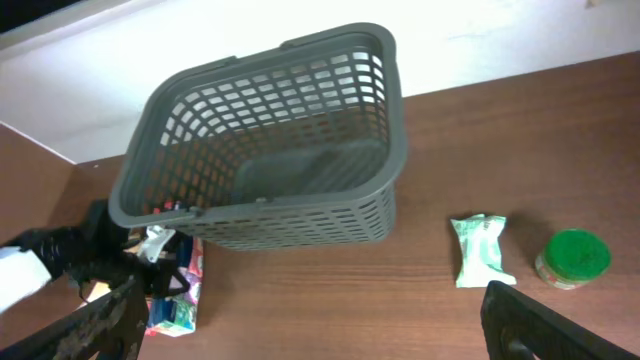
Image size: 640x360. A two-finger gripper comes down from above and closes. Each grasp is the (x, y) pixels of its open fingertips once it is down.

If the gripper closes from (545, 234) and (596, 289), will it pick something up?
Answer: Yes

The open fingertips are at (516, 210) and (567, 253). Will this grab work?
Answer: No

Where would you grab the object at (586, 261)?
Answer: [[542, 237], [603, 283]]

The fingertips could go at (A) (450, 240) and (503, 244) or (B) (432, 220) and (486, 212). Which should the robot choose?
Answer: A

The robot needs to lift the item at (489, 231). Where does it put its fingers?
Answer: [[452, 243], [504, 241]]

